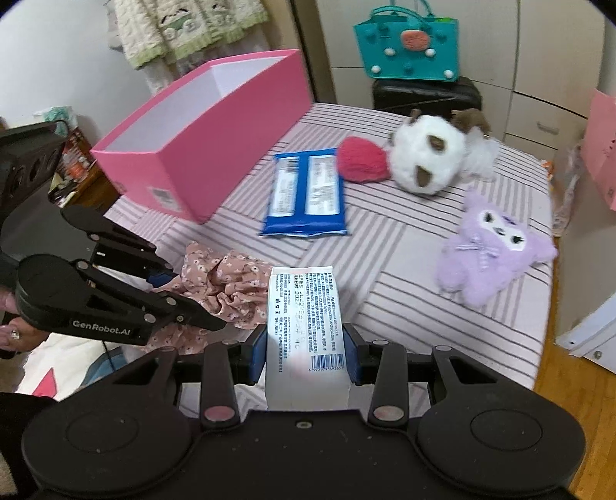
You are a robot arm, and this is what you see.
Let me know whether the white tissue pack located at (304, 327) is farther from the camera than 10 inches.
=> nope
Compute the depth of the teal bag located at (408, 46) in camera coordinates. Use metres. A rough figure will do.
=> About 0.58 metres.
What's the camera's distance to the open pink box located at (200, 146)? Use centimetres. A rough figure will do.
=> About 27 centimetres from the camera.
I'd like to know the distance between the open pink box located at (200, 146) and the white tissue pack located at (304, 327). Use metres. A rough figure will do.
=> I get 0.23 metres.
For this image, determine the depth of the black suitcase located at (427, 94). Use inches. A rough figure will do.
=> The black suitcase located at (427, 94) sits about 26 inches away.
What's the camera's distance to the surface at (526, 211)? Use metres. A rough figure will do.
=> Somewhere near 0.24 metres.
